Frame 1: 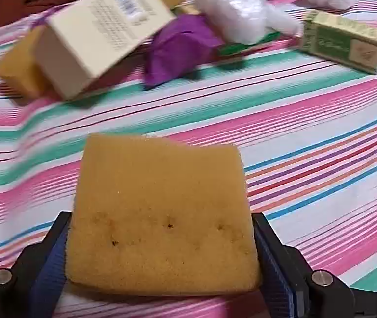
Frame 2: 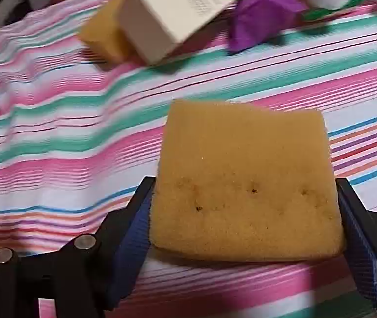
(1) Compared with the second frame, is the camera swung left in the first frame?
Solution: No
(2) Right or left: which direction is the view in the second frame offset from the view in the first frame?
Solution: Left
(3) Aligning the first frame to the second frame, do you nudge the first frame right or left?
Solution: Right
